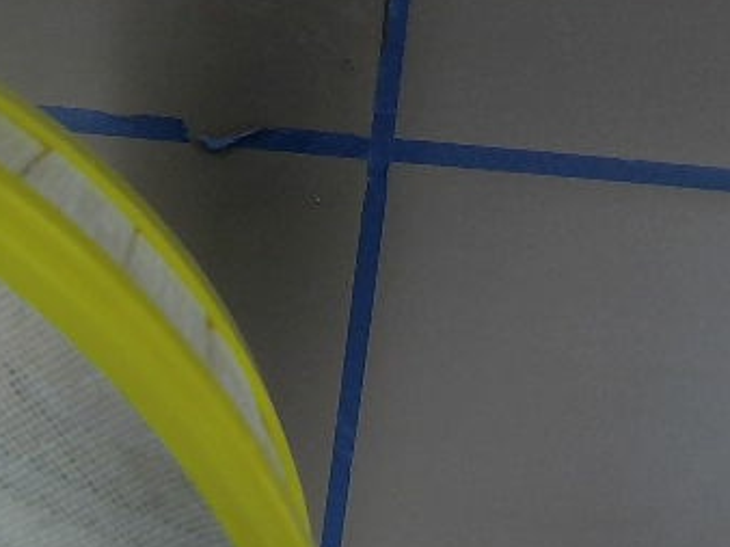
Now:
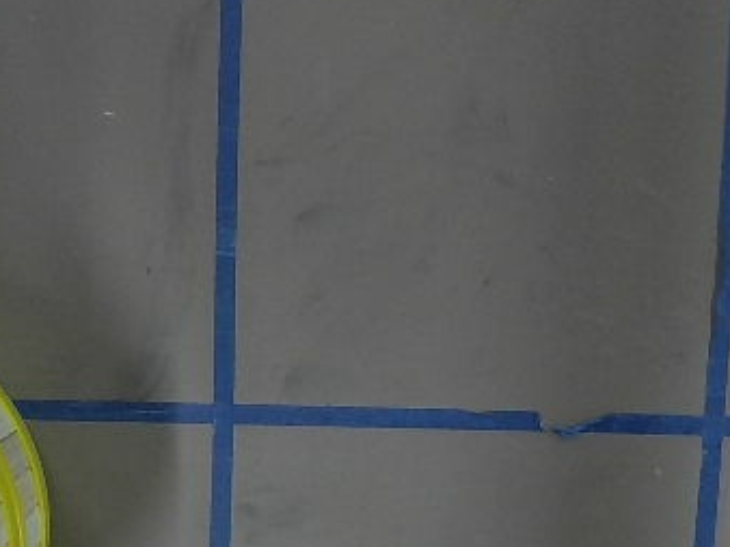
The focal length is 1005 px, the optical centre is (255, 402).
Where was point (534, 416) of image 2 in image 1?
[179, 124]
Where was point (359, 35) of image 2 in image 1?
out of view
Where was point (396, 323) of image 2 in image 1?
out of view
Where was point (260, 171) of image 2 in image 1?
out of view
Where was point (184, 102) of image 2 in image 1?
out of view
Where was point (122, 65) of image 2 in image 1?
out of view
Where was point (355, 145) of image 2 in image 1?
out of view
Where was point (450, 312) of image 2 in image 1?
out of view
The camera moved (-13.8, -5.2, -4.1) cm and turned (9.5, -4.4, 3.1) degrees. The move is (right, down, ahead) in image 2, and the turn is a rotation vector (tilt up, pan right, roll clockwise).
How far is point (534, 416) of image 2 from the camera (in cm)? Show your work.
In image 1: (179, 124)
Lens distortion: small
Without the rotation = (179, 124) rotated by (-9.5, 4.4, -3.1) degrees = (248, 300)
Shift in x = 248 - 534 = -286 px
Pixels from centre = 248 - 255 = -7 px
Depth = (focal length * move right - pixels from centre * move ahead) / shift = (1005 * (-13.8) - (-7) * (-4.1)) / (-286) = (-13869 - 28.7) / (-286) = -13897.7 / (-286) = 48.6 cm
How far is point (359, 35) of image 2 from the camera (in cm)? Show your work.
In image 1: out of view, so can't triangulate
Depth ~ 46.8 cm
